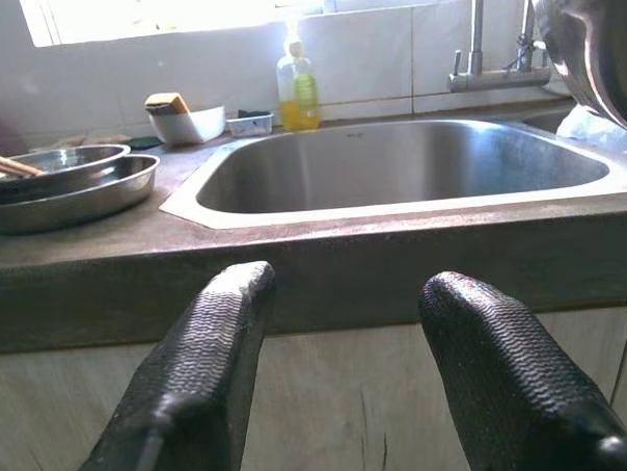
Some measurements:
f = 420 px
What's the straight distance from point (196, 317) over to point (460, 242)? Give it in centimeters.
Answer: 25.7 centimeters
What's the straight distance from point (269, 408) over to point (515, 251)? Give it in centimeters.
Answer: 25.2 centimeters
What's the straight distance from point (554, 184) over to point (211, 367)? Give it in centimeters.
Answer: 54.9 centimeters
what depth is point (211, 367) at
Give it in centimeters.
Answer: 6.1 centimeters
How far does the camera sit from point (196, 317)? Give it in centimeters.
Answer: 7.0 centimeters
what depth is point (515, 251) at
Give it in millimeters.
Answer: 298 millimeters
